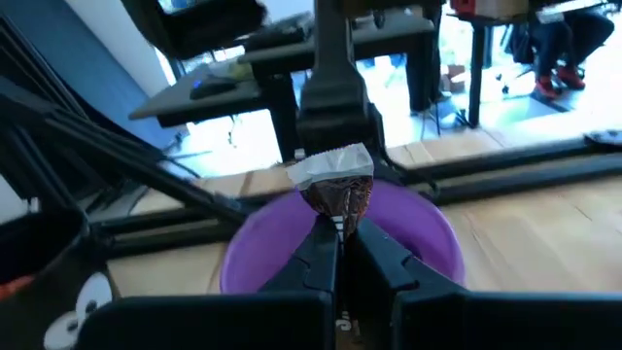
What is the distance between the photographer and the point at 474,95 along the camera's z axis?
2207mm

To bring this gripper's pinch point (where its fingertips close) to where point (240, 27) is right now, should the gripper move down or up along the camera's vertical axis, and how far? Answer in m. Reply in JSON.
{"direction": "up", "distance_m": 0.060}

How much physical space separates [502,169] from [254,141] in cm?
217.3

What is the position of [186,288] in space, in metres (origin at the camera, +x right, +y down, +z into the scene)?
(-0.147, 0.125, 0.350)

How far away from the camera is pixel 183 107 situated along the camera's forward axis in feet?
2.590

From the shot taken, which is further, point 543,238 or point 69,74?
point 69,74

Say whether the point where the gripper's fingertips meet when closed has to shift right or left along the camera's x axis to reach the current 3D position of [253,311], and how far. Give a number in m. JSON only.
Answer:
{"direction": "left", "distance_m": 0.018}

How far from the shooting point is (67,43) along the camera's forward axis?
7.598 feet

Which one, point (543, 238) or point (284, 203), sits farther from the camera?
point (543, 238)

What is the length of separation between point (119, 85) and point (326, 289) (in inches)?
125.17

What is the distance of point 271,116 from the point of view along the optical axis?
32.45 inches

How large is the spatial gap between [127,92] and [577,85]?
3765 millimetres

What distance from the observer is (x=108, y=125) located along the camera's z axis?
7.716ft

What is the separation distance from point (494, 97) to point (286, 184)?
2.820 m

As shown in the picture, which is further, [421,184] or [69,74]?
[69,74]

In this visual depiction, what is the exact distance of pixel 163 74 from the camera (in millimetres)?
2887

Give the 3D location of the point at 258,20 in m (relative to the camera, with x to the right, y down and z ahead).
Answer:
(-0.017, -0.045, 0.091)

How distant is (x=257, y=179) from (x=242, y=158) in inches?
68.74

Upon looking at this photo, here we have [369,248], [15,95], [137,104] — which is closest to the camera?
[369,248]

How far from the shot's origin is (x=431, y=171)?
432mm

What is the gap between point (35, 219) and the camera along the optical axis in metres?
0.317

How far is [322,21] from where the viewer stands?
0.351 meters

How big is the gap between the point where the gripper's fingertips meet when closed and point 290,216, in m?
0.150

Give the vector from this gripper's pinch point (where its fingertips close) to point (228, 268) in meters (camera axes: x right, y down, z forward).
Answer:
(-0.067, 0.041, 0.092)

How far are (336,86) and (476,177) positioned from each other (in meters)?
0.230

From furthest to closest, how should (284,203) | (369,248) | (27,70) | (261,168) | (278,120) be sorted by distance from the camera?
1. (27,70)
2. (278,120)
3. (261,168)
4. (284,203)
5. (369,248)

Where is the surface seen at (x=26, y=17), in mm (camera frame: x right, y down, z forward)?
(-1940, -1052, 2092)
